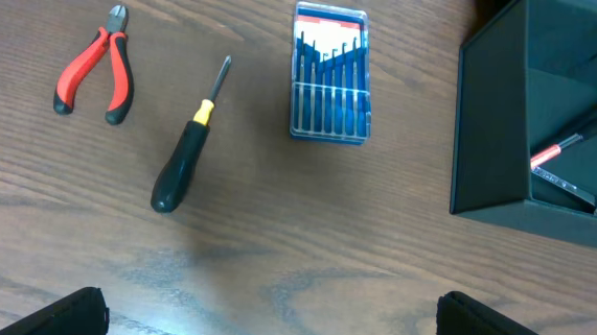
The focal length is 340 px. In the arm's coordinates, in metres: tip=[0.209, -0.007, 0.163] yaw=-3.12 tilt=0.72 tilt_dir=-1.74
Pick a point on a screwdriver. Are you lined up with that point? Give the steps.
Screwdriver: at (174, 178)
Going straight down, the gripper lands at: (234, 285)
Gap right in the image: about -0.050 m
Gap up in the image: about 0.078 m
Image right, in the arm's axes = (cos(yaw), sin(yaw)) = (cos(-3.12), sin(-3.12)) = (-1.000, -0.022)
Image up, in the arm's axes = (-sin(yaw), cos(yaw)) = (0.022, -1.000)
Move = gap right * image right + gap up * image up = -0.050 * (-1.000, -0.022) + 0.078 * (0.022, -1.000) = (0.052, -0.077) m
Target = tip + move = (0.209, -0.007) + (0.052, -0.077) = (0.261, -0.084) m
Distance to move = sqrt(0.052^2 + (-0.077)^2) = 0.093 m
Lined up (within 0.02 m)? 0.093 >= 0.02, so no
